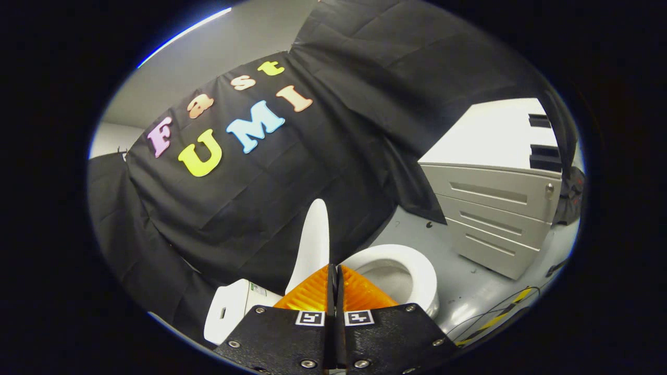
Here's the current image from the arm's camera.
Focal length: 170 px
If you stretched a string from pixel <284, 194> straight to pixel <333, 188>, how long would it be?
~33.5 centimeters
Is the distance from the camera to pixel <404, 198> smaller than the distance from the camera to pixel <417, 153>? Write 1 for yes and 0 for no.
0
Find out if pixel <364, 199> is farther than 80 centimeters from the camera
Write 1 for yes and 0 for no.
1
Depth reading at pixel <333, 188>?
~117.0 centimeters
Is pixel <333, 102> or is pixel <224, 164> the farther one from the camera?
pixel <333, 102>
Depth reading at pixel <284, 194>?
~104.6 centimeters
